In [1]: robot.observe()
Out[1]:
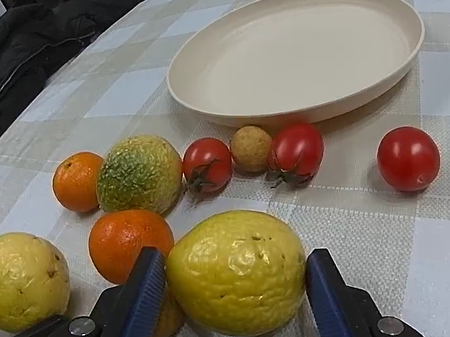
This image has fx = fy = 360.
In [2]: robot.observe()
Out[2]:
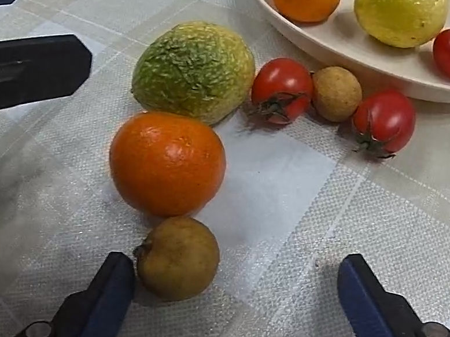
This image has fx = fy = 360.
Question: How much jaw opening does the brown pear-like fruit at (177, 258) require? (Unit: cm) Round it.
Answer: Roughly 3 cm.

